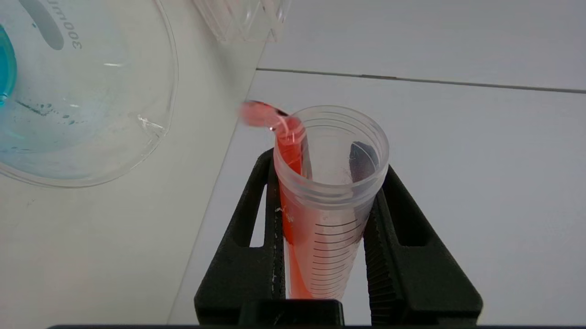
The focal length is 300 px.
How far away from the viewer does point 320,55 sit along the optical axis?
1.378 ft

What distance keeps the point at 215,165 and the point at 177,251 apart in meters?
0.109

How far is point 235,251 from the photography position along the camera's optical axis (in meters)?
0.079

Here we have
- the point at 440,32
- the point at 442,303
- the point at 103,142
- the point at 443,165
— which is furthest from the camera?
the point at 440,32

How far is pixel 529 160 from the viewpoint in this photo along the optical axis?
31.1 cm

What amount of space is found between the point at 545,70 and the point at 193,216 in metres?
0.441

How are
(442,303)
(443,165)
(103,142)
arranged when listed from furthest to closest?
1. (443,165)
2. (103,142)
3. (442,303)

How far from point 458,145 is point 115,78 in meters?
0.338

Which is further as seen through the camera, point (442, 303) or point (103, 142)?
point (103, 142)

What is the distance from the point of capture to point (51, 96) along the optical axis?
0.582 feet

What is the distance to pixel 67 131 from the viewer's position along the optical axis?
0.190 m

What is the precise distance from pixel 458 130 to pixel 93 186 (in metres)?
0.360

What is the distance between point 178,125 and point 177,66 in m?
0.056

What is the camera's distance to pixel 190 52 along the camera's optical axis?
292 millimetres

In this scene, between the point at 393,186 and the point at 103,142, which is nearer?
the point at 393,186

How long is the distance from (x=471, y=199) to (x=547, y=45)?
0.222 m

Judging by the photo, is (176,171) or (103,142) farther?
(176,171)

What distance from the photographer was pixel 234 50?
370 mm

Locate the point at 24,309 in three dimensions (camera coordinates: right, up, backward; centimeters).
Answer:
(-16.6, -8.7, -18.2)

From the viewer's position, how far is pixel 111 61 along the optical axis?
21.2 cm

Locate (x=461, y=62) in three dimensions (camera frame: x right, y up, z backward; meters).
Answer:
(0.208, 0.133, -0.371)

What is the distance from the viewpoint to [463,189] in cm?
31.4

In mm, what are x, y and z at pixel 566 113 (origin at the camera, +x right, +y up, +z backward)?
(295, 60, -321)
